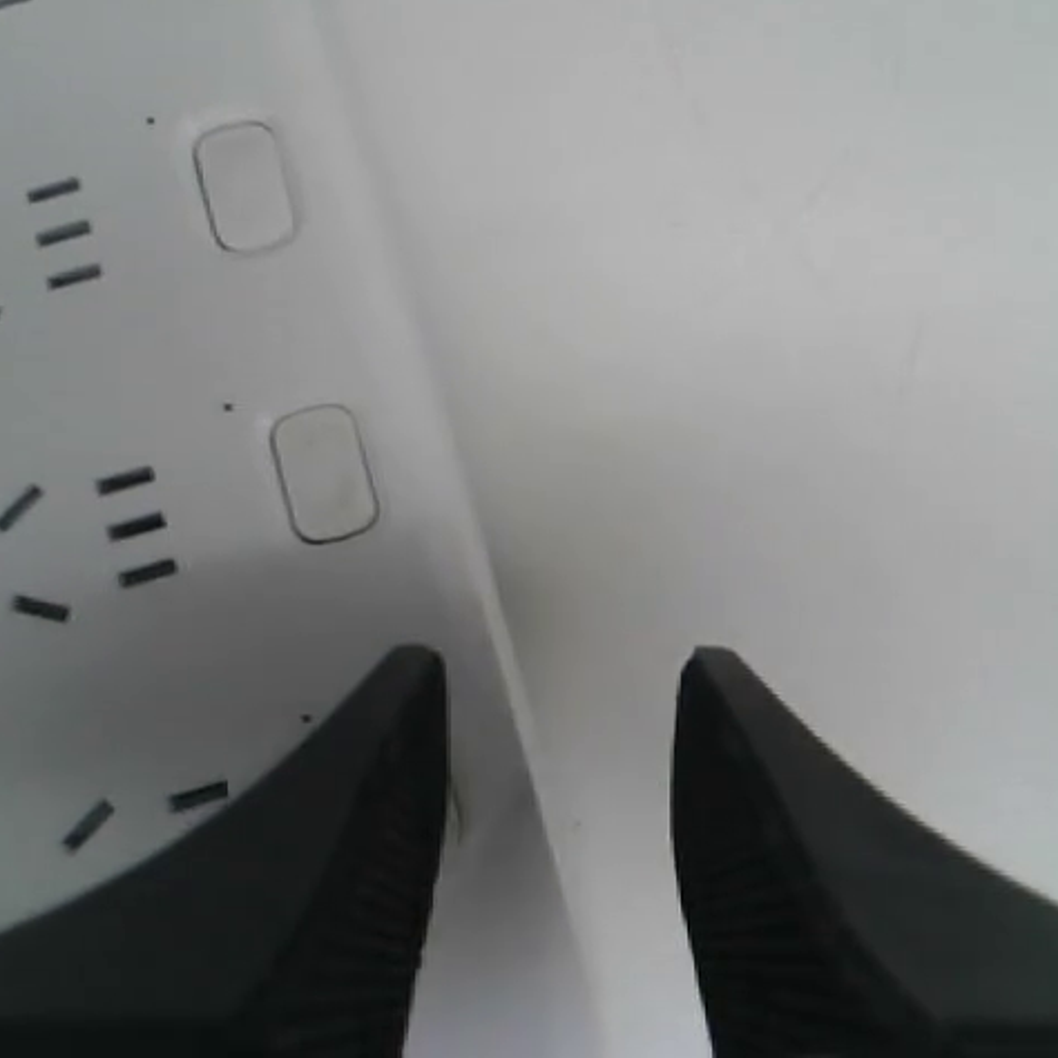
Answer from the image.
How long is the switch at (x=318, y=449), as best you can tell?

2 cm

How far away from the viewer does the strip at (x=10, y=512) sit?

15 cm

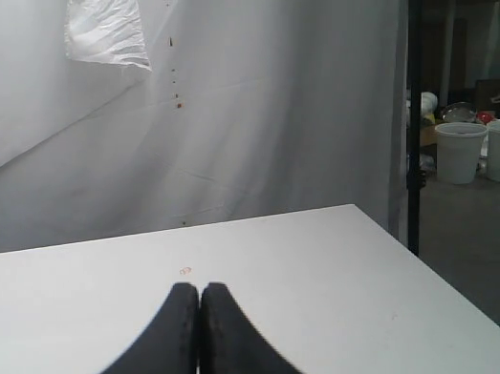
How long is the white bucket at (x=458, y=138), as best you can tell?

29 cm

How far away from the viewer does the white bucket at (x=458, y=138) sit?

211 cm

